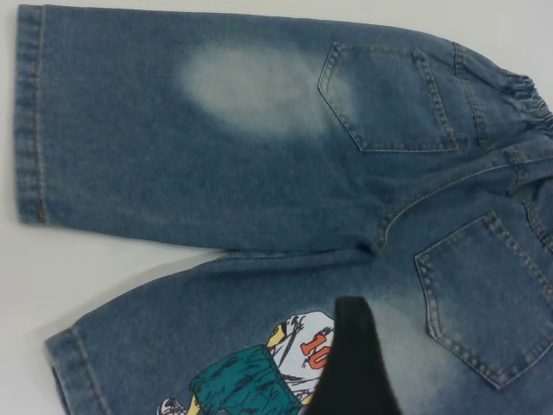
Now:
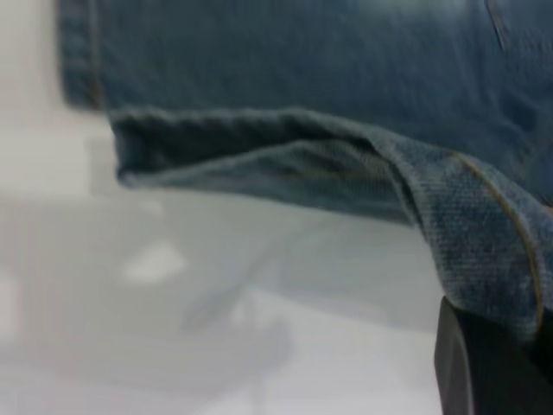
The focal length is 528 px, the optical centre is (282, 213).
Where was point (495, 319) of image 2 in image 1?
on the gripper
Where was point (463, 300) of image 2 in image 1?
on the gripper
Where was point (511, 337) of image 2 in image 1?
on the gripper
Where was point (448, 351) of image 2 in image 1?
on the gripper
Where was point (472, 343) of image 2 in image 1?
on the gripper
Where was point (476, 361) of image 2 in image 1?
on the gripper
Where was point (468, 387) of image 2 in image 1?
on the gripper
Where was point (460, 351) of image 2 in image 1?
on the gripper
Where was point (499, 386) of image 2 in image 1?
on the gripper
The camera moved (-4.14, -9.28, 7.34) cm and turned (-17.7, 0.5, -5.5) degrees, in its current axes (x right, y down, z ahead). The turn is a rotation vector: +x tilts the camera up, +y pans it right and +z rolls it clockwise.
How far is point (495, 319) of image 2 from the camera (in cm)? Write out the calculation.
Same point in image 1: it moves with the camera, so can't triangulate
Depth ≈ 11.0 cm
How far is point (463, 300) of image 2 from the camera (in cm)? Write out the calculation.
Same point in image 1: it moves with the camera, so can't triangulate
Depth ≈ 11.0 cm
